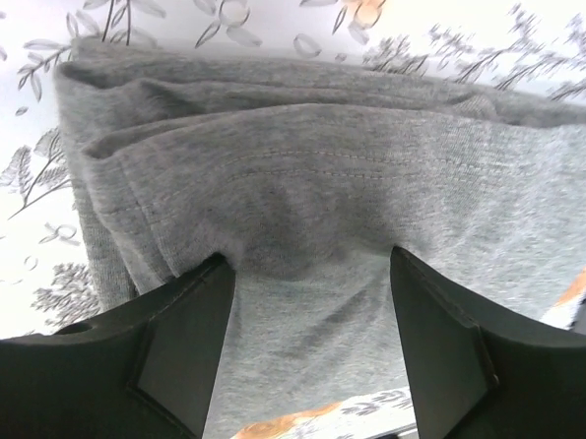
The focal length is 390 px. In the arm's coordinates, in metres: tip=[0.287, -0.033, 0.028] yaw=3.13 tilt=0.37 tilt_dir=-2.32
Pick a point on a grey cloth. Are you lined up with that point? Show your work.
Grey cloth: at (296, 168)
Going straight down, the gripper lands at: (309, 250)
Offset right in the image: about -0.003 m
Offset up in the image: about 0.035 m
Image right, in the arm's axes = (cos(yaw), sin(yaw)) = (cos(3.13), sin(3.13)) = (-1.000, 0.012)
Image up, in the arm's axes = (-sin(yaw), cos(yaw)) = (-0.012, -1.000)
Move = offset right * image right + offset up * image up = -0.003 * (-1.000, 0.012) + 0.035 * (-0.012, -1.000) = (0.003, -0.035) m
Target = tip + move = (0.287, -0.033) + (0.003, -0.035) = (0.290, -0.068) m
Length of the move = sqrt(0.003^2 + (-0.035)^2) = 0.035 m
Lined up (within 0.02 m)? 0.035 >= 0.02, so no
